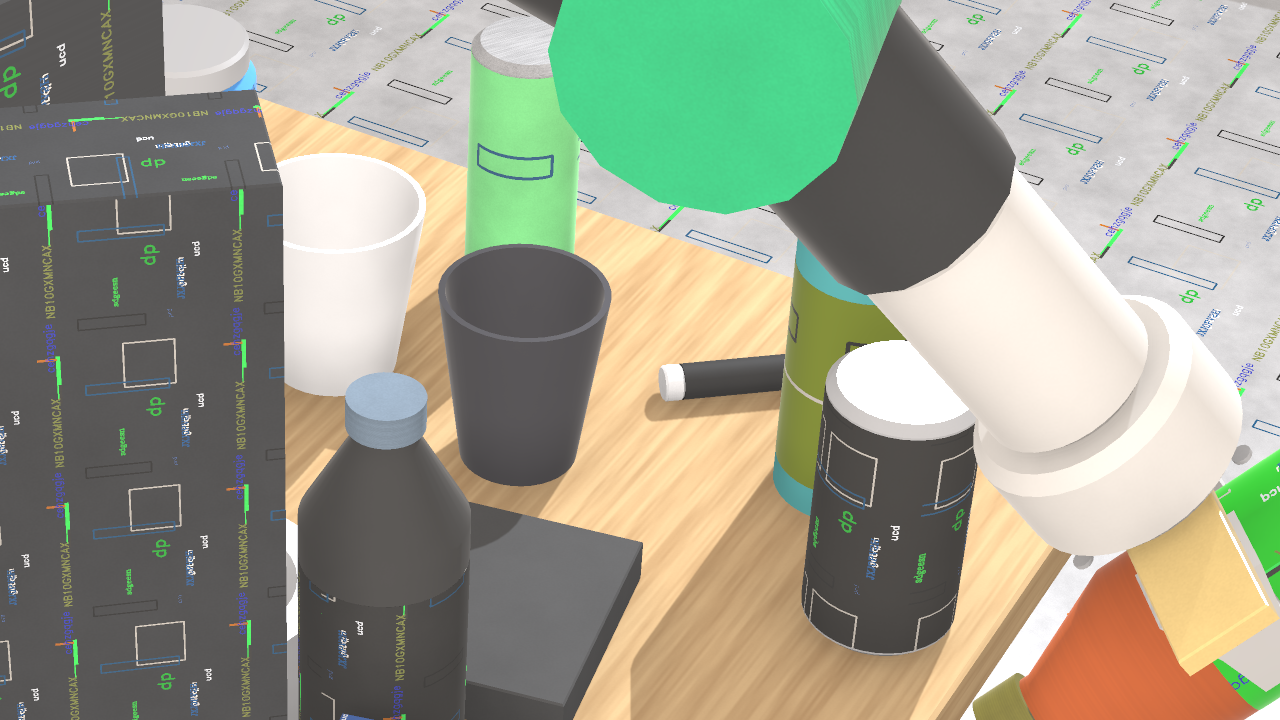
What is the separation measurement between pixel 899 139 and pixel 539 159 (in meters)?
0.818

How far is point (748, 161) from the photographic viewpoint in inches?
25.46

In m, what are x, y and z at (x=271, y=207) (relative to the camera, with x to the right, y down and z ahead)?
(-0.117, -0.048, 1.001)

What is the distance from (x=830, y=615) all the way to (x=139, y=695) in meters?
0.337

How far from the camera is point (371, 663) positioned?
3.900 ft

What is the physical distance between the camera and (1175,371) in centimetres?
72.2

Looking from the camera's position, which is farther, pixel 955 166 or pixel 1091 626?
pixel 1091 626

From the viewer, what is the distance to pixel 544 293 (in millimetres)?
1421

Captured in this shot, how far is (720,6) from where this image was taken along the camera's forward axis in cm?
62.8

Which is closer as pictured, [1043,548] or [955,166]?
[955,166]

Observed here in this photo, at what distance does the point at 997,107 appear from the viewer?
308.9 centimetres

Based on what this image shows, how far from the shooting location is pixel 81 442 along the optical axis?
1.036m

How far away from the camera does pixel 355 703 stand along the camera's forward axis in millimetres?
1202

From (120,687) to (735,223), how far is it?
1.827 meters

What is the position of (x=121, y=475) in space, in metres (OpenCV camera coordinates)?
(-0.172, 0.038, 1.048)

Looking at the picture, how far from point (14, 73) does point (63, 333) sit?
233mm

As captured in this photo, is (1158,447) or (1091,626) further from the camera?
(1091,626)

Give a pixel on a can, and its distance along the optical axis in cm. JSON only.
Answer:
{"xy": [518, 142], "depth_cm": 146.9}

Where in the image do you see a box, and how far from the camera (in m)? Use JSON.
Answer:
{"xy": [540, 612], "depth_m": 1.310}
